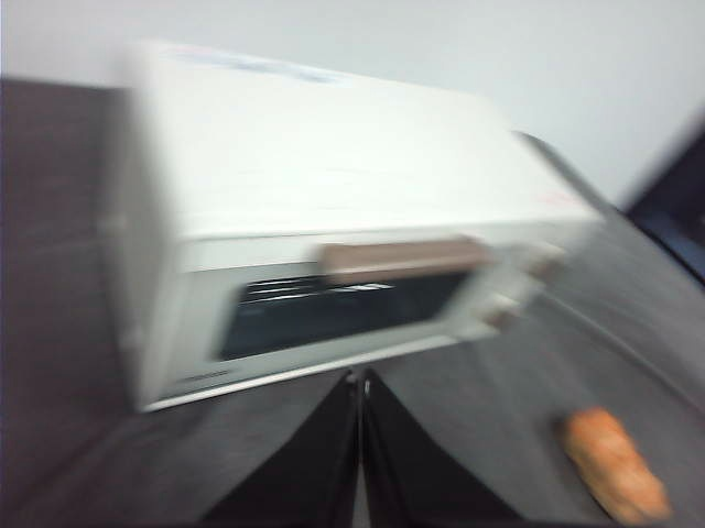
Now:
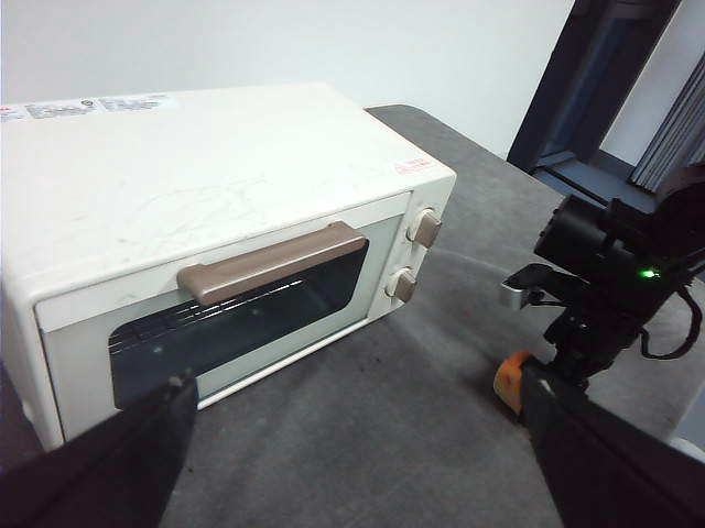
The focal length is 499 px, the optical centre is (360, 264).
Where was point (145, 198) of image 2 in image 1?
[302, 167]
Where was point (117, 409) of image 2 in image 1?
[216, 355]
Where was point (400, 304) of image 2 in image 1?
[491, 333]
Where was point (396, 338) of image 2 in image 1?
[474, 364]
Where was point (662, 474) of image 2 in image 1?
on the gripper
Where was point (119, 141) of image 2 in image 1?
[286, 106]
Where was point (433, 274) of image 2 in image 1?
[524, 311]
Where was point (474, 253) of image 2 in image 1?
[570, 301]
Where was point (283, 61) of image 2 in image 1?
[429, 61]
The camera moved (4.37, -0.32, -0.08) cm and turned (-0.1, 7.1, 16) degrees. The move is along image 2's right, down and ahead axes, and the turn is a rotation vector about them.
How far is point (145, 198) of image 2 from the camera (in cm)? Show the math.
In image 1: (302, 167)
Lens distortion: small
Without the rotation = (302, 167) rotated by (0.1, -7.1, -16) degrees = (213, 193)
Parallax in x = 213 - 145 = 68 px
Pixels from centre = 213 - 360 = -147 px
Depth = (focal length * move right - pixels from centre * move ahead) / parallax = (499 * 4.37 - (-147) * (-0.08)) / 68 = (2180.63 - 11.76) / 68 = 2168.87 / 68 = 31.9 cm
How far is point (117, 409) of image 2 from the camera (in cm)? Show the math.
In image 1: (216, 355)
Lens distortion: small
Without the rotation = (216, 355) rotated by (0.1, -7.1, -16) degrees = (180, 404)
Parallax in x = 180 - 117 = 63 px
Pixels from centre = 180 - 360 = -180 px
Depth = (focal length * move right - pixels from centre * move ahead) / parallax = (499 * 4.37 - (-180) * (-0.08)) / 63 = (2180.63 - 14.4) / 63 = 2166.23 / 63 = 34.4 cm
